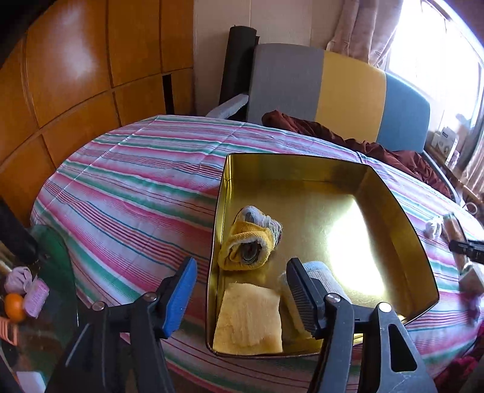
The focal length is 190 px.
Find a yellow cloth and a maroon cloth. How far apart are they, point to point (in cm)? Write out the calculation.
Yellow cloth: at (242, 232), depth ≈ 17.4 cm
Maroon cloth: at (295, 125), depth ≈ 54.4 cm
Offset in the image plane ≈ 35.0 cm
Depth offset = 54.4 - 17.4 = 37.0 cm
Distance = sqrt(offset in the image plane^2 + depth offset^2) = sqrt(35.0^2 + 37.0^2) = 50.9 cm
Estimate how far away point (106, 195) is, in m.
0.287
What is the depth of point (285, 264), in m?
0.208
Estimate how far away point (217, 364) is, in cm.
13.0
